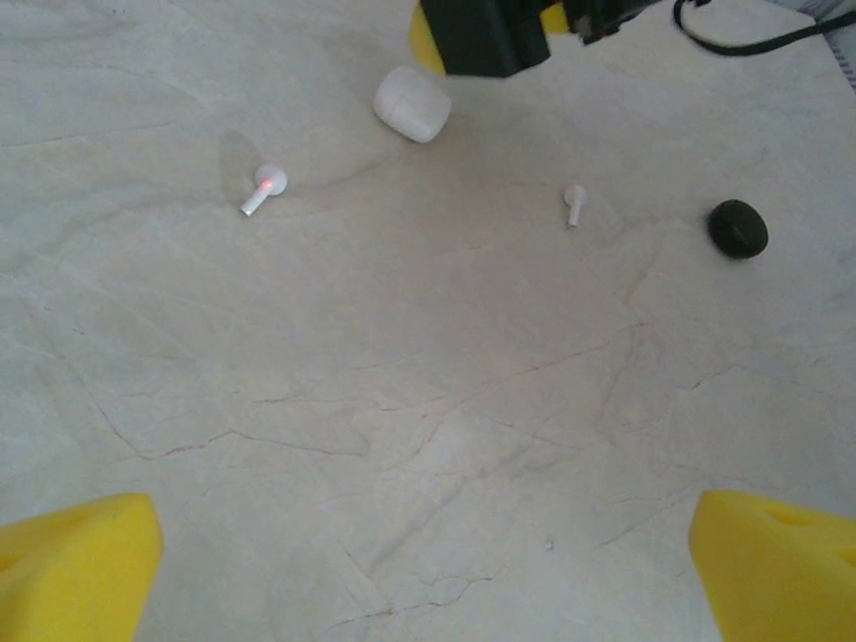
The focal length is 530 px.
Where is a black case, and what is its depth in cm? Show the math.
Pixel: (736, 226)
Edge pixels: (714, 207), (760, 253)
Size in the image = √((760 − 714)² + (253 − 207)²) = 65 px
Actual size ≈ 4.9 cm
Distance = focal length × actual size ÷ size in the image = 530 × 4.9 ÷ 65 = 40.0 cm
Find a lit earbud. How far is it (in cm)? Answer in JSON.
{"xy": [262, 189], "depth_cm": 26.9}
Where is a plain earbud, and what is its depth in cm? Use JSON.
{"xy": [577, 205], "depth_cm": 35.6}
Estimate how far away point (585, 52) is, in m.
0.447
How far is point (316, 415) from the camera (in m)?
0.244
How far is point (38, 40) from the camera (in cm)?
26.2
